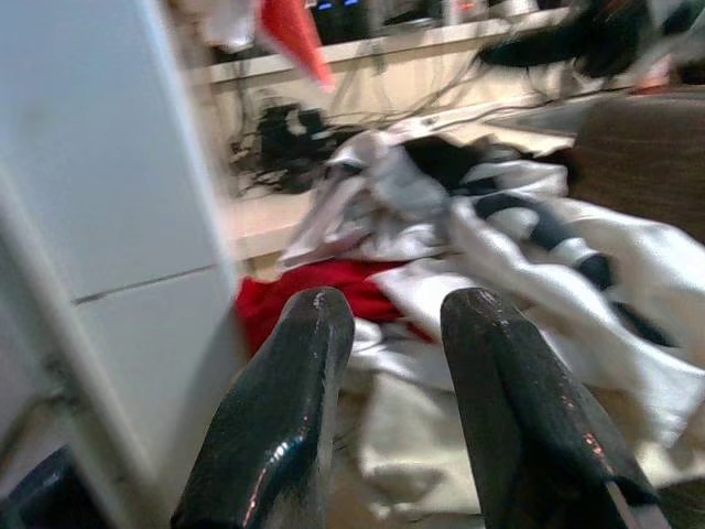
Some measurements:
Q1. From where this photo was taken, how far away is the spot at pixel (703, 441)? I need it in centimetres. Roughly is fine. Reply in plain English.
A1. The z-distance from the camera to the spot at pixel (703, 441) is 23 centimetres.

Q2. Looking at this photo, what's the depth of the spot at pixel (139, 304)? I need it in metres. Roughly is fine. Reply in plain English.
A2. In this image, the depth of the spot at pixel (139, 304) is roughly 0.36 metres.

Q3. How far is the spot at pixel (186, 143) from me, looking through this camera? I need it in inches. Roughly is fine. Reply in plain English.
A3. Looking through the camera, the spot at pixel (186, 143) is about 13 inches away.

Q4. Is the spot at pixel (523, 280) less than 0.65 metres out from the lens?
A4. yep

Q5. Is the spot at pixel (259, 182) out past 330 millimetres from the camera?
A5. yep

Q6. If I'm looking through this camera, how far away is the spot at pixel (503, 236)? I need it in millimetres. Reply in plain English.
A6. Relative to the camera, the spot at pixel (503, 236) sits at a depth of 299 millimetres.

